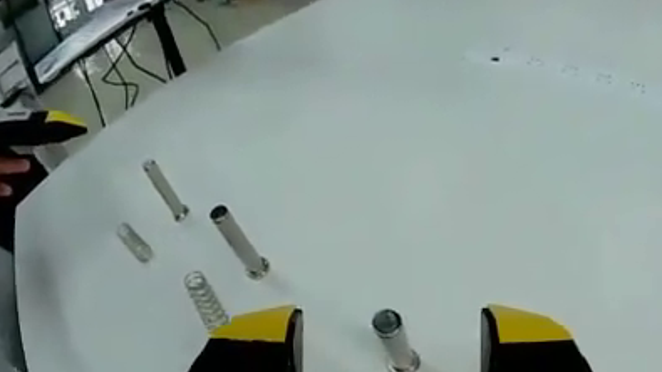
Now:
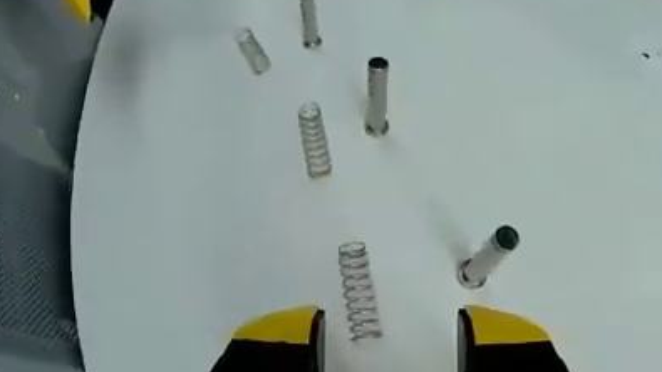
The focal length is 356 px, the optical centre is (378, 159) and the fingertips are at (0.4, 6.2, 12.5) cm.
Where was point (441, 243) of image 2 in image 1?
[364, 349]
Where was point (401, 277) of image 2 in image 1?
out of view
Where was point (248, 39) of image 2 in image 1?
[128, 232]
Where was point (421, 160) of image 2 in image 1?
[305, 282]
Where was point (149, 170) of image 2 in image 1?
out of view
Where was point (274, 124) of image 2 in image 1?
[171, 306]
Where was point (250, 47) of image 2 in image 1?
[131, 240]
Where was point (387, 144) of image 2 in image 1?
[272, 281]
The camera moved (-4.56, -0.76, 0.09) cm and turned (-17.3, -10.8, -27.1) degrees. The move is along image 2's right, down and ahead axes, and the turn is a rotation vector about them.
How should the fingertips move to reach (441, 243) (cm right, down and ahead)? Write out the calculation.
In image 1: (364, 349)
Lens distortion: too large to triangulate
Depth ≈ 19.4 cm
Right of the camera = (x - centre x) × depth / focal length = (441 - 378) × 19.4 / 356 = 3.4 cm
Down from the camera = (y - centre y) × depth / focal length = (243 - 159) × 19.4 / 356 = 4.6 cm
Offset = (right, down, depth) - fingertips = (3.4, 4.6, 19.4) - (0.4, 6.2, 12.5) = (3.0, -1.6, 6.9) cm
Is that point where the fingertips would close? no
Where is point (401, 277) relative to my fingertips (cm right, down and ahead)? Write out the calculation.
In image 1: out of view, so can't triangulate
Depth ≈ 18.3 cm
Right of the camera ≈ 1.2 cm
Down from the camera ≈ 6.3 cm
Offset = (right, down, depth) - fingertips = (1.2, 6.3, 18.3) - (0.4, 6.2, 12.5) = (0.8, 0.1, 5.8) cm
Is that point where the fingertips would close? no
